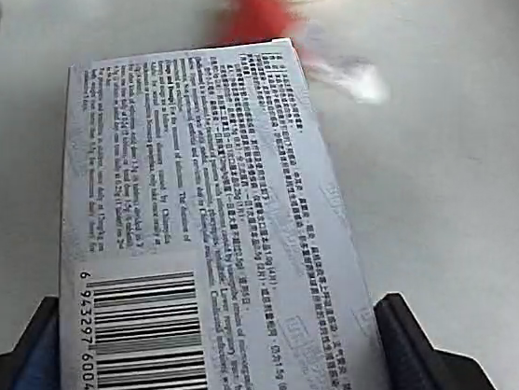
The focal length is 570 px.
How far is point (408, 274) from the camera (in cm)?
17.0
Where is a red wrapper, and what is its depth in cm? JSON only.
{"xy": [257, 6], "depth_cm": 21.7}
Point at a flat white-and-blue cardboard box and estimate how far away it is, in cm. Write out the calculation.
Position in the image: (210, 243)
Edge pixels: (60, 275), (352, 241)
Apparent span = sqrt((352 - 60)**2 + (275 - 241)**2) = 294 px
Physical span ~ 6.2 cm
Distance from the camera = focal length * physical span / apparent span = 570 * 6.2 / 294 = 12.0 cm
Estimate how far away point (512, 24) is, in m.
0.23
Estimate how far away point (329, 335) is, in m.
0.11
